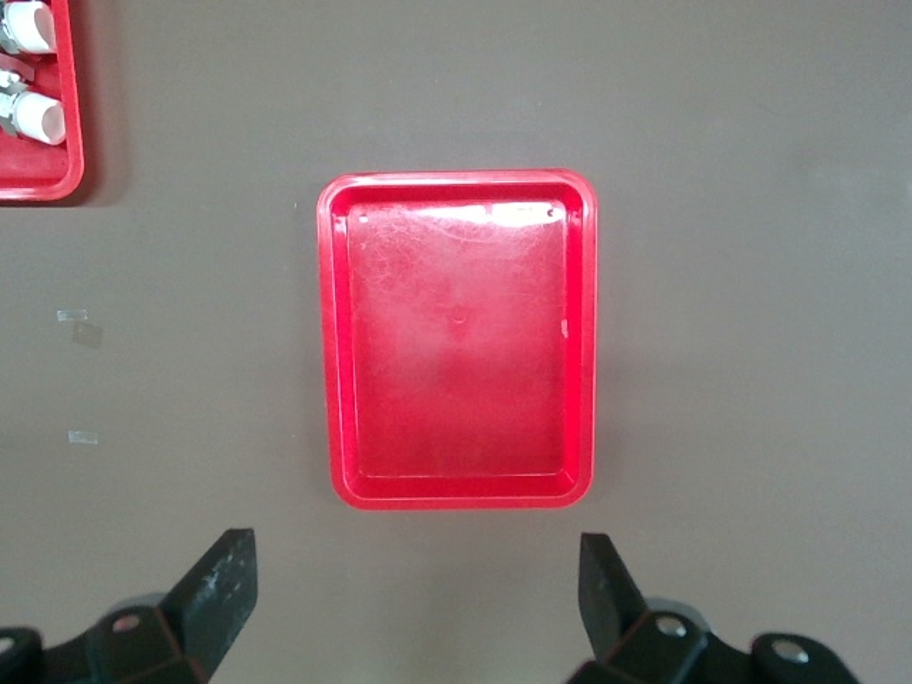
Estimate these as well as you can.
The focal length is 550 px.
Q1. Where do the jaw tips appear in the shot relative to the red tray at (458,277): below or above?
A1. Below

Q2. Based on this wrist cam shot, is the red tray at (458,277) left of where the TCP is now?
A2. No

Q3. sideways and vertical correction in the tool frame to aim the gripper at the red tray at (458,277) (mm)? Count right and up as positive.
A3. [13, 81]

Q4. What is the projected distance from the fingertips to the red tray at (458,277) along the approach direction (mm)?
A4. 403

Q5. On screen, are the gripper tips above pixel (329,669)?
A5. Yes

